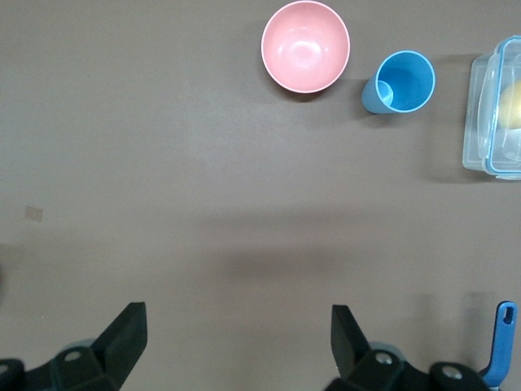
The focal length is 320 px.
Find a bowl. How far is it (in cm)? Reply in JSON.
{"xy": [304, 45], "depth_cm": 50.7}
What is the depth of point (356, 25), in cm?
51.9
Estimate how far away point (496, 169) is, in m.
0.474
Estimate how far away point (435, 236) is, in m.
0.562
